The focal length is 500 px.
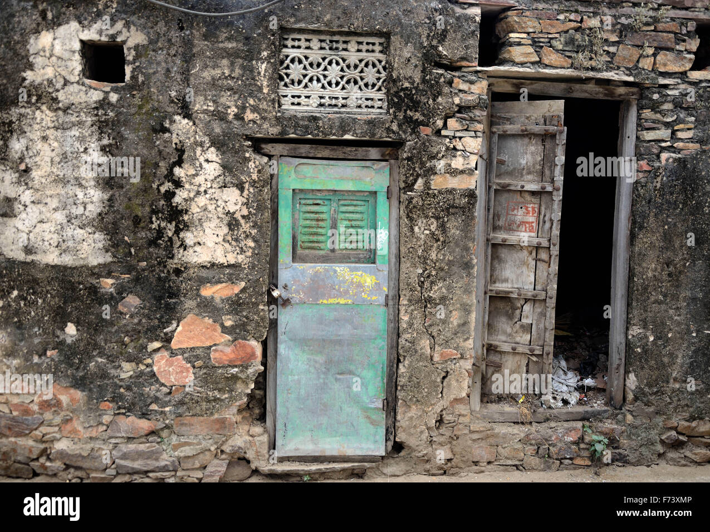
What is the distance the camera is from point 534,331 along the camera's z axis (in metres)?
3.98

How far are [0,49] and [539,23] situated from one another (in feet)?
12.2

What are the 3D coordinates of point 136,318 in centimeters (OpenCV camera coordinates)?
(-150, 36, 346)

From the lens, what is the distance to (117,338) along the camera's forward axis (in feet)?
11.4

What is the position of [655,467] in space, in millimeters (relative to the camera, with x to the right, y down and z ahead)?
(2360, 1587, 3921)

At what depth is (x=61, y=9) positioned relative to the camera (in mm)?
3323

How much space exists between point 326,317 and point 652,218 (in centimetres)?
260

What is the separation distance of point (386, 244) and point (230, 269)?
1.12m

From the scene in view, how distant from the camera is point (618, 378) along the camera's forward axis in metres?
3.96

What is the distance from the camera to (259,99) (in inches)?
134

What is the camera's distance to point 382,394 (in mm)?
3677

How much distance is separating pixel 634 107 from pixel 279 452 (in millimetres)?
3722

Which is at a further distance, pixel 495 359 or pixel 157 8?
pixel 495 359

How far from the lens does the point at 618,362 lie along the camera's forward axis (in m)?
3.95

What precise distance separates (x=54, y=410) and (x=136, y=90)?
227 cm

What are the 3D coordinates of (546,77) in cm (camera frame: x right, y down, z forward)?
(143, -142, 375)

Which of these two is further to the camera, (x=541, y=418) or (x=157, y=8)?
(x=541, y=418)

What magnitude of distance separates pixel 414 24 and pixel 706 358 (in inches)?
132

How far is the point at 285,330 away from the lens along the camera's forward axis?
11.8ft

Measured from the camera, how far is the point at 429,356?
3.67 meters
